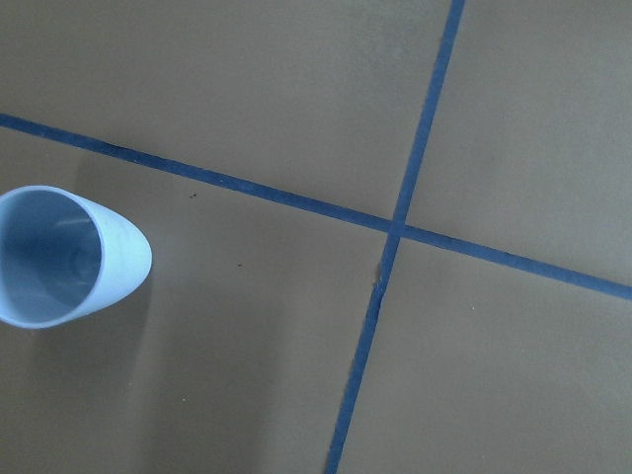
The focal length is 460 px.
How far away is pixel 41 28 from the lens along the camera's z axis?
0.362 meters

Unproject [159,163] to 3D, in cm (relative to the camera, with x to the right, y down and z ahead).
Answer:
(-12.3, -5.6, 35.7)

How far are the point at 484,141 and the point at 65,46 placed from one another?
339 millimetres

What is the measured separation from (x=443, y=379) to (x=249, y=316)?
157mm

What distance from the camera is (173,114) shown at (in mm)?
359

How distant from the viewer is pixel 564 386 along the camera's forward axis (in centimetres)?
35.0

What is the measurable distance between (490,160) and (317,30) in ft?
0.557

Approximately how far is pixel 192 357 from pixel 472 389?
21.7 cm

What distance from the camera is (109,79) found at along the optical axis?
1.181 feet

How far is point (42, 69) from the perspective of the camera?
1.184ft

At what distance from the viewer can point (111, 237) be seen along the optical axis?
261mm

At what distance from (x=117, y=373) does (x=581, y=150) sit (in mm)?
400

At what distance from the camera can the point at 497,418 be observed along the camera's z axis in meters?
0.350

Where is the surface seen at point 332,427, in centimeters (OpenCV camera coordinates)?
(1.2, 14.7, 35.1)

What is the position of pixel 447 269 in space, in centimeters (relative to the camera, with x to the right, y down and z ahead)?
(10.1, 2.6, 35.3)

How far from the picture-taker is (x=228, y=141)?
0.358 meters

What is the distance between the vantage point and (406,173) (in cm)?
35.6

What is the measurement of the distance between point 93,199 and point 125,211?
0.090 feet
